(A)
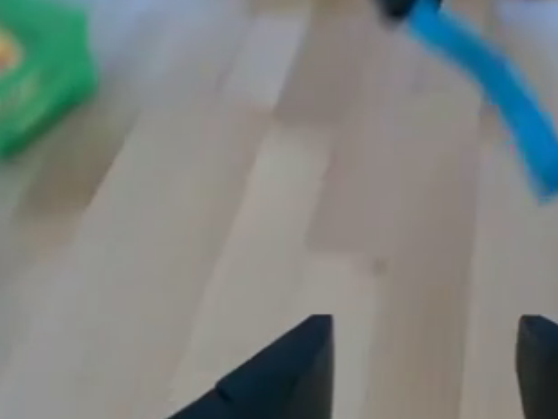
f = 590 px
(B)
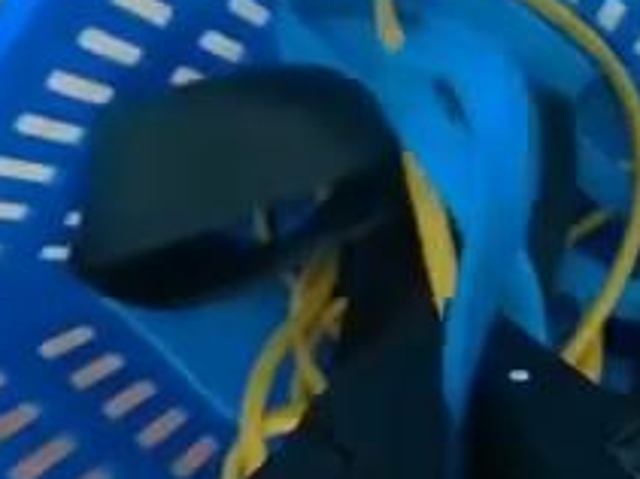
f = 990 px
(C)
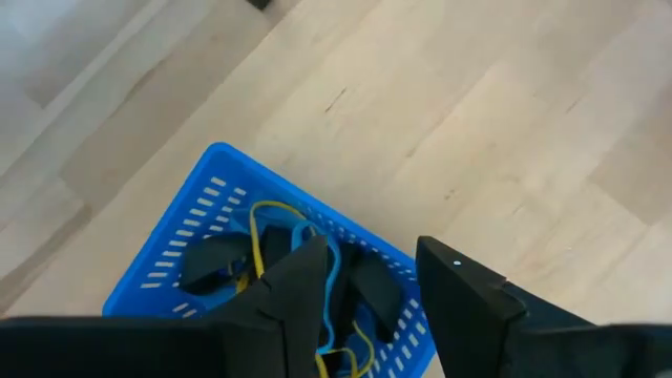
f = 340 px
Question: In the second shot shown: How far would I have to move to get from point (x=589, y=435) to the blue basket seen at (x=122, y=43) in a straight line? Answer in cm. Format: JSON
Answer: {"result_cm": 8.9}

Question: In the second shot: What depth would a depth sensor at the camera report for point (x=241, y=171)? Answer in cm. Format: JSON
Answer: {"result_cm": 13.3}

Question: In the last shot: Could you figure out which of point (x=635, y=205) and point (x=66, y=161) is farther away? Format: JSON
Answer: {"result": "point (x=66, y=161)"}

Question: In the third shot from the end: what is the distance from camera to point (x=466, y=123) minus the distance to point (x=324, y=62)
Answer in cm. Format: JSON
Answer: {"result_cm": -6.3}

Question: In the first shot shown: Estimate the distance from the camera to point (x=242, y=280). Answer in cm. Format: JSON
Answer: {"result_cm": 32.9}

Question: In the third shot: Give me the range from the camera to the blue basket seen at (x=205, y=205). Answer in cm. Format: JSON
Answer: {"result_cm": 19.9}

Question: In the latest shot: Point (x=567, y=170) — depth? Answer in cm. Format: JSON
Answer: {"result_cm": 22.1}

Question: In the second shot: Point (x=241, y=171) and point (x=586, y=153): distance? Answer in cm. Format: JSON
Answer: {"result_cm": 5.4}

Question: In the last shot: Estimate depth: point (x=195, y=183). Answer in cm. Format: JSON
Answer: {"result_cm": 18.3}

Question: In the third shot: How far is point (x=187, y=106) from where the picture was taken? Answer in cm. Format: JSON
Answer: {"result_cm": 25.0}

